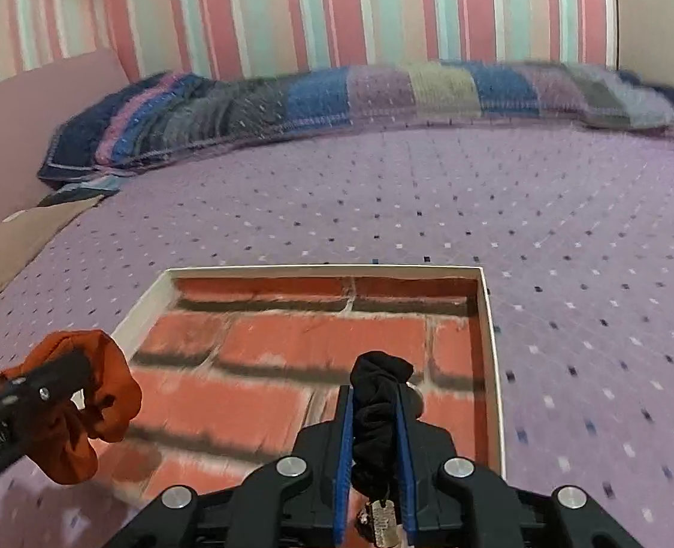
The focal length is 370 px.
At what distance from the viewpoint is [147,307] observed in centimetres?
35.1

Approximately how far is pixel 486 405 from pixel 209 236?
0.43 meters

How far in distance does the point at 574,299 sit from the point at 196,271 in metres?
0.38

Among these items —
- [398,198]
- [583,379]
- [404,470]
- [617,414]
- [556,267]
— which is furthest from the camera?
[398,198]

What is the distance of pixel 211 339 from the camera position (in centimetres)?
32.7

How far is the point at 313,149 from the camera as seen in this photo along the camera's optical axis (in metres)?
0.79

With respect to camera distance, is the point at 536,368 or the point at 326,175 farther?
the point at 326,175

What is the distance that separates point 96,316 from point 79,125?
1074 millimetres

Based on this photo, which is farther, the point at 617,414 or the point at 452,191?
the point at 452,191

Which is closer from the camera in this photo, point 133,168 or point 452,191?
point 452,191

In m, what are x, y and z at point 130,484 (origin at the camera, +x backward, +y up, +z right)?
(-0.208, -0.148, -0.156)

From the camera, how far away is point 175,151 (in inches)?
37.04

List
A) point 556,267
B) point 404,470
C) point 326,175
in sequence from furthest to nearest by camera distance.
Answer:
point 326,175 → point 556,267 → point 404,470

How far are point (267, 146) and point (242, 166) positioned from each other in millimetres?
136

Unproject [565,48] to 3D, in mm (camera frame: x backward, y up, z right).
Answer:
(-1117, 977, 914)

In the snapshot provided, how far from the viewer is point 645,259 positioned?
321 millimetres

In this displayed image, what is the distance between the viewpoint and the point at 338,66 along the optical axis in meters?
1.35

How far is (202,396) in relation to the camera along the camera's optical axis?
0.27m

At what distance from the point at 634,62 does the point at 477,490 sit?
1.72 meters

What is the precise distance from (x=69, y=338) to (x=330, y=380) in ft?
0.60

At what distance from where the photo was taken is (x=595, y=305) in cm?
28.2

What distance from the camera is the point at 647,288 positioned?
28.3 cm

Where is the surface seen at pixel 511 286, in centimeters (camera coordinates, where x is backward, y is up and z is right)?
(-32.2, -1.0, 16.4)
